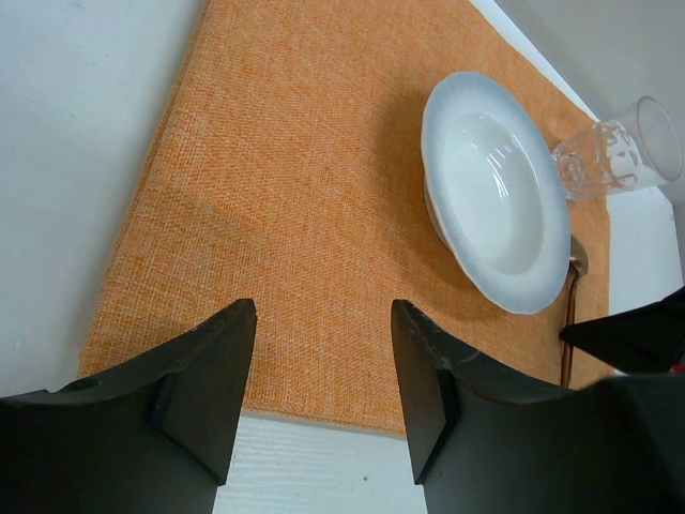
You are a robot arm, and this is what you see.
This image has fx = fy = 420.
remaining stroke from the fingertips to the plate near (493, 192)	18.0 cm
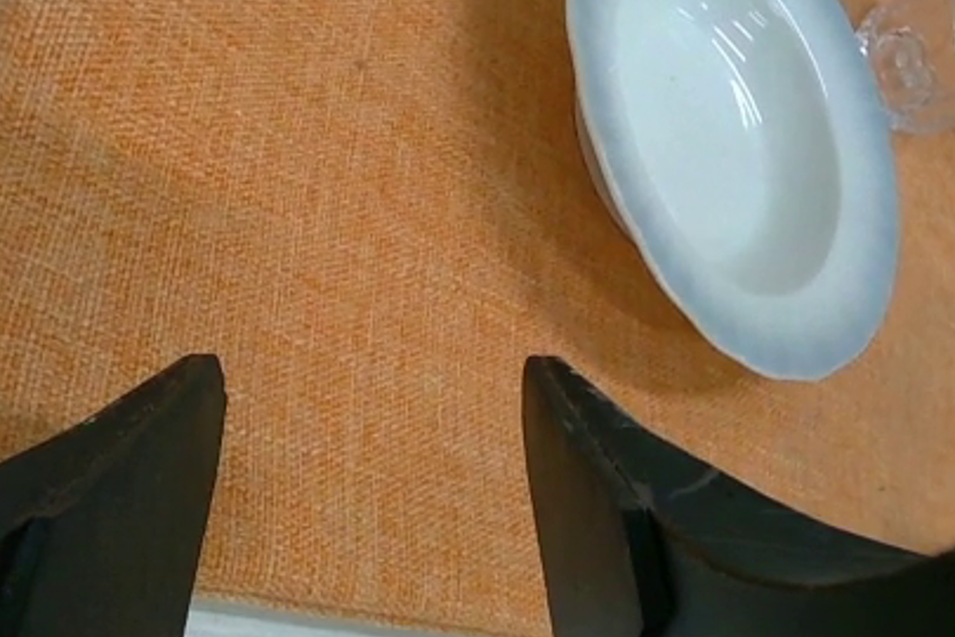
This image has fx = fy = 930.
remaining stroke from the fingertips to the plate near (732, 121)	18.2 cm
